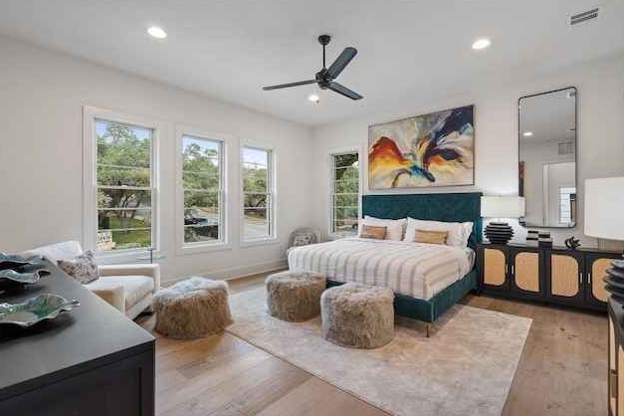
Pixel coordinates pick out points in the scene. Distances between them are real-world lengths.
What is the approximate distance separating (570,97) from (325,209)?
419 centimetres

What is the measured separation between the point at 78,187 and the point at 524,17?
16.4 ft

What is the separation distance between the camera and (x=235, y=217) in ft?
16.6

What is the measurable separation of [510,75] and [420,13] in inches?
80.9

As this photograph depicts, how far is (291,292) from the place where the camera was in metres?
3.14

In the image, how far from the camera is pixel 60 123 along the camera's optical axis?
3.33 metres

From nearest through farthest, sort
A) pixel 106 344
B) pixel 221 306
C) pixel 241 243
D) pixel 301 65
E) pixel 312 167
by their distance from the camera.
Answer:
pixel 106 344 → pixel 221 306 → pixel 301 65 → pixel 241 243 → pixel 312 167

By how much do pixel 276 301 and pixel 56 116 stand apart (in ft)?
10.6

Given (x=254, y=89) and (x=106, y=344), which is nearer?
(x=106, y=344)

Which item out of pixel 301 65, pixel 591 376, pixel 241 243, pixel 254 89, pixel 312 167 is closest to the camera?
pixel 591 376

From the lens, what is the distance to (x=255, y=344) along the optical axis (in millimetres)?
2632

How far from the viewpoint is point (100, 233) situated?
3.72m

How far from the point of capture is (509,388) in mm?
2012

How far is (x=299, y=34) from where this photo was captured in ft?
9.70

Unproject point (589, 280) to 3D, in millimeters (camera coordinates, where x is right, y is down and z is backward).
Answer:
(3095, 805, -3279)

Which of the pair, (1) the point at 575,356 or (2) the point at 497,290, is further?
(2) the point at 497,290

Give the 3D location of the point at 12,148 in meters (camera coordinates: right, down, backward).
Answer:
(-3.11, -0.61, -3.04)

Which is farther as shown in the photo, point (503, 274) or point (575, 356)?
point (503, 274)

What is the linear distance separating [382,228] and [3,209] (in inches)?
183

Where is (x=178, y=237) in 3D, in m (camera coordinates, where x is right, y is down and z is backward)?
(-1.97, 0.43, -4.34)

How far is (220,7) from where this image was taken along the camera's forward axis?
258 centimetres

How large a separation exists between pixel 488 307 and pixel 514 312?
265 millimetres

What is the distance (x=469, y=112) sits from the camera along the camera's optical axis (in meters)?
4.44
